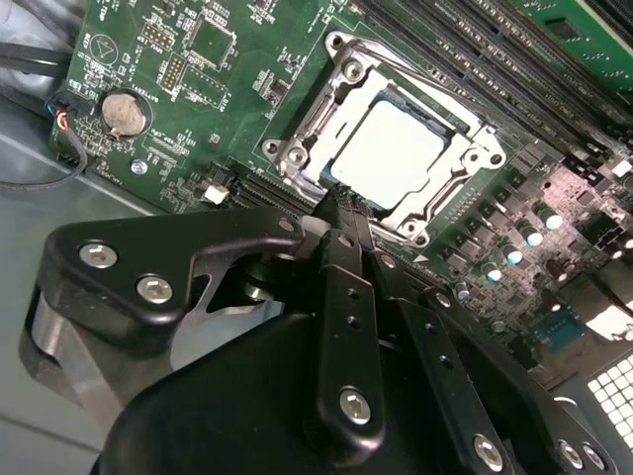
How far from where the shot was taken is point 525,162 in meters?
0.191

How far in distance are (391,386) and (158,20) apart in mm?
170

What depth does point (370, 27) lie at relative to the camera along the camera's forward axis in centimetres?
16.3

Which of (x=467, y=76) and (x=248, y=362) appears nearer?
(x=248, y=362)

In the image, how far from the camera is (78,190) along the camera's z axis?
0.190 meters

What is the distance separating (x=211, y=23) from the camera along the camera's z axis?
0.165 metres

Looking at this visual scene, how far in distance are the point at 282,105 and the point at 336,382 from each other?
0.476 feet

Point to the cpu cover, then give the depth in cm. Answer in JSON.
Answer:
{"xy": [457, 189], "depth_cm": 19.4}

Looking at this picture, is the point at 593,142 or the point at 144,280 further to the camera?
the point at 593,142

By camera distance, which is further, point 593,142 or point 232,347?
point 593,142

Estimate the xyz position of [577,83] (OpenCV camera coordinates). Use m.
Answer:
(0.114, -0.066, 0.169)

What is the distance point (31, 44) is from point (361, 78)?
0.520ft

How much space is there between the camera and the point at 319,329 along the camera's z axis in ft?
0.257

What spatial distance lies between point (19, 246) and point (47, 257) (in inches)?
4.29

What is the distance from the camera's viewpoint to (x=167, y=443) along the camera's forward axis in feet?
0.172

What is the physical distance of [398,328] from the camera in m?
0.094

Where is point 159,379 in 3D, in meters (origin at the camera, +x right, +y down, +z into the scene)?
(-0.026, 0.025, 0.067)

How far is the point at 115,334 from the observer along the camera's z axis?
0.220 feet
